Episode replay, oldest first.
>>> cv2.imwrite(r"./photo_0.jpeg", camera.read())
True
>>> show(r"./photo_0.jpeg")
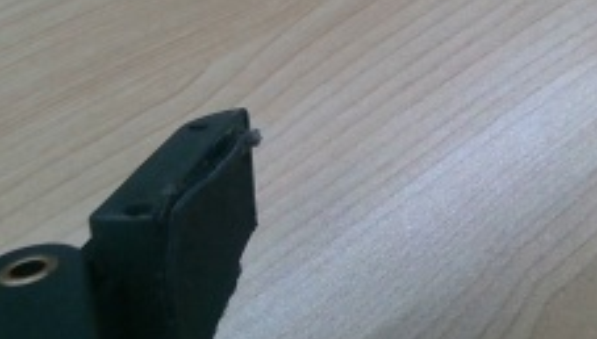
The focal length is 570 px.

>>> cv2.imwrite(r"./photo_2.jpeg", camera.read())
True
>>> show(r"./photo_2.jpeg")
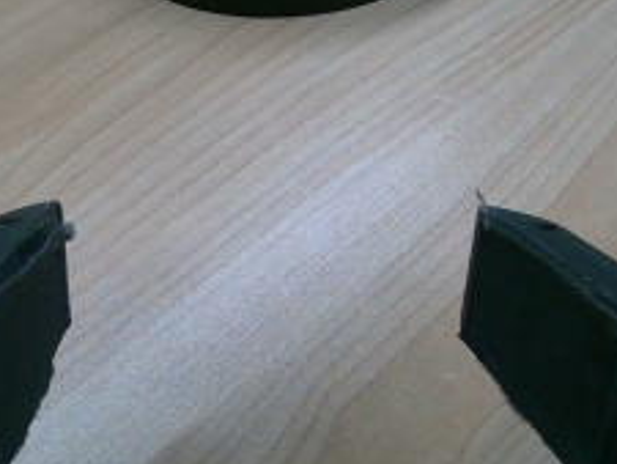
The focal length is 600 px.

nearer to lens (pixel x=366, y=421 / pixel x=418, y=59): Pixel x=366, y=421
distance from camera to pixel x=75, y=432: 12.6 cm
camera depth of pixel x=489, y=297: 9.7 cm
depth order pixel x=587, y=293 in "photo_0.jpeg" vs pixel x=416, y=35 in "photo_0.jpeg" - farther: Pixel x=416, y=35 in "photo_0.jpeg"
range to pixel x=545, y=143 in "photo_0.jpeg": 14.7 cm
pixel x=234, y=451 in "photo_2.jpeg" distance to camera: 12.7 cm
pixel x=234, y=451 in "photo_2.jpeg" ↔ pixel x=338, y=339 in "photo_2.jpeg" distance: 3.5 cm
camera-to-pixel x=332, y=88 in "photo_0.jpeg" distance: 17.4 cm
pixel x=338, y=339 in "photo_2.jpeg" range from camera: 14.2 cm
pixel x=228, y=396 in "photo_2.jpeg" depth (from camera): 13.3 cm
